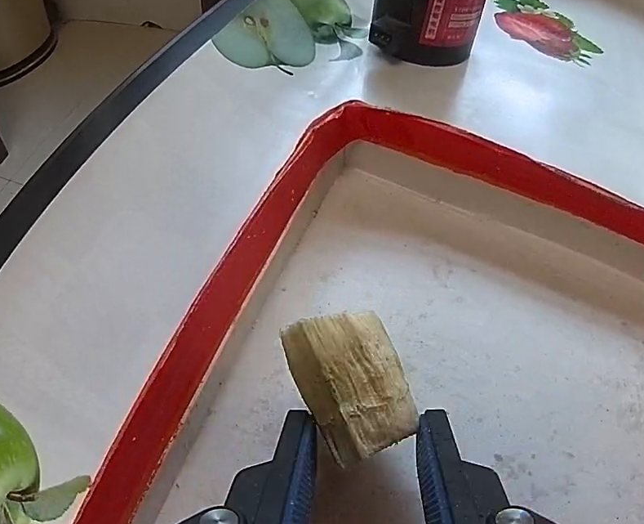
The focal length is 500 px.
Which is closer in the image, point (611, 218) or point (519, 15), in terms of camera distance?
point (611, 218)

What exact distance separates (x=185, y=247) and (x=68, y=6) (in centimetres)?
201.6

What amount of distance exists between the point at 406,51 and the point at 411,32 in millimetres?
12

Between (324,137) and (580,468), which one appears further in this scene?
(324,137)

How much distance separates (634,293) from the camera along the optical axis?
16.6cm

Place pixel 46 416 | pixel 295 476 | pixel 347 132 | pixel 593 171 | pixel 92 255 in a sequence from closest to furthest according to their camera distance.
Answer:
pixel 295 476 < pixel 46 416 < pixel 92 255 < pixel 347 132 < pixel 593 171

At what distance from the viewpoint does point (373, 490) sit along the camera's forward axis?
0.13 m

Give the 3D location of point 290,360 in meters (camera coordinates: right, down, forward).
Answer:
(-0.007, 0.023, 0.115)

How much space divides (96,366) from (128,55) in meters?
1.68

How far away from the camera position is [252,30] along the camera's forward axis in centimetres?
22.0

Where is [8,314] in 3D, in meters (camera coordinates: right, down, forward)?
(-0.097, 0.014, 0.132)

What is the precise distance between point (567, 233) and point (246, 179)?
0.12 meters

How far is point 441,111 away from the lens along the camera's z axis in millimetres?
223

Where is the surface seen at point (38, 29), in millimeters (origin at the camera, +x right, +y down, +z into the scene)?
(-1030, -846, 1466)

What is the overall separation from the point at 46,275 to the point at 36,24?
1.83m

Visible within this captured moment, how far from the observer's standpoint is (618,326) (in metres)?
0.16

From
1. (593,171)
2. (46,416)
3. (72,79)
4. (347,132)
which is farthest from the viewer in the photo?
(72,79)

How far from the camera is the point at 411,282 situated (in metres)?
0.17

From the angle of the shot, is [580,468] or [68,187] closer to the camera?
[580,468]

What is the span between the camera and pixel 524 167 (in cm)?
16.3

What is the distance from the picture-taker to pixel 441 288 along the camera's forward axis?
0.538ft

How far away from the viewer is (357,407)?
110mm

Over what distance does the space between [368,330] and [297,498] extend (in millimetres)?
44
